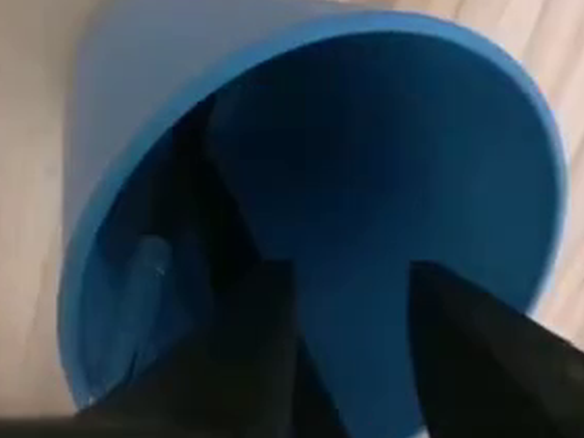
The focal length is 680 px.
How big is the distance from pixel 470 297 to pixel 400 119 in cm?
6.0

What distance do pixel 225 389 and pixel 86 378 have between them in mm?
38

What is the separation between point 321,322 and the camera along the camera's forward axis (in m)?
0.149

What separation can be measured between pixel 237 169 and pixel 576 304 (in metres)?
0.223

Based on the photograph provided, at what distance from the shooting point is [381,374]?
0.134 meters

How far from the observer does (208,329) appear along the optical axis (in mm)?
78

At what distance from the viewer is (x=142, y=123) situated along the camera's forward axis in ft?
0.257

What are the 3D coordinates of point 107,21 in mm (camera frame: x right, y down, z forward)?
(-50, -53, 179)

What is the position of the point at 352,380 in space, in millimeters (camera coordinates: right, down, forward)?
(12, 32, 136)

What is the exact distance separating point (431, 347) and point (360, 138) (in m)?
0.073

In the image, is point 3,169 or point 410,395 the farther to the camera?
point 3,169

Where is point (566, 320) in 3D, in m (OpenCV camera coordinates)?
(0.139, 0.051, 0.344)

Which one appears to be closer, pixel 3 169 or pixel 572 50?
pixel 3 169

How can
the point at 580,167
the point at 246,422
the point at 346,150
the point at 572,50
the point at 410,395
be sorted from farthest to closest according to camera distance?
the point at 580,167
the point at 572,50
the point at 346,150
the point at 410,395
the point at 246,422

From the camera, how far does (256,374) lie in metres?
0.067

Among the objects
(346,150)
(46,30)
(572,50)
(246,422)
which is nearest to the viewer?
(246,422)

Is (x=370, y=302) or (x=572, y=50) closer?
(x=370, y=302)

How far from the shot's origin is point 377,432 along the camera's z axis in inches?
4.98

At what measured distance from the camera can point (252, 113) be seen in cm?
19.0

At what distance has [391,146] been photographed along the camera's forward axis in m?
0.146

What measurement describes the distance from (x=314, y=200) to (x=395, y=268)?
0.116 ft

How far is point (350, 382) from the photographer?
0.136 meters
